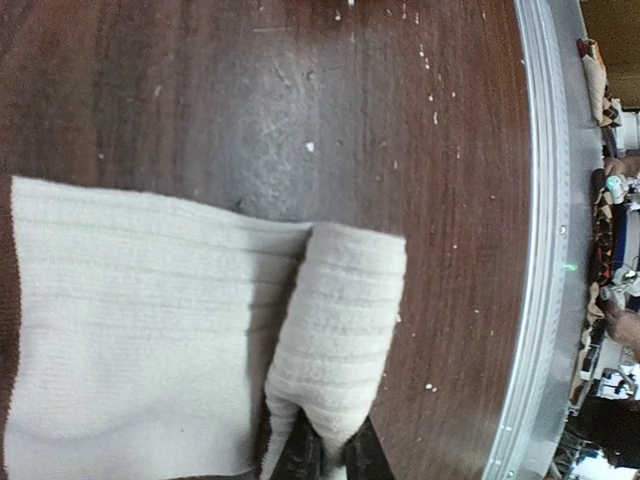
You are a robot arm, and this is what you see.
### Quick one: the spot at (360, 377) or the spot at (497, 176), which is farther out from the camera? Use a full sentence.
Checking the spot at (497, 176) against the spot at (360, 377), the farther from the camera turns out to be the spot at (497, 176).

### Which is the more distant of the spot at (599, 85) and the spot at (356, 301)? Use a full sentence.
Between the spot at (599, 85) and the spot at (356, 301), the greater distance from the camera belongs to the spot at (599, 85).

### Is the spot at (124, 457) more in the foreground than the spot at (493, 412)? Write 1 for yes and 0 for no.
1

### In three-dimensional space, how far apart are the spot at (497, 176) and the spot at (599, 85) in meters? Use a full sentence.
Measured in 3D, the distance from the spot at (497, 176) to the spot at (599, 85) is 0.502 m.

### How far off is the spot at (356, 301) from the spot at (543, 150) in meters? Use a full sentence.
From the spot at (543, 150) to the spot at (356, 301) it is 0.253 m.

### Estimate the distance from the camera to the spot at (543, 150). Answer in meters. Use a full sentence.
The distance from the camera to the spot at (543, 150) is 0.234 m.

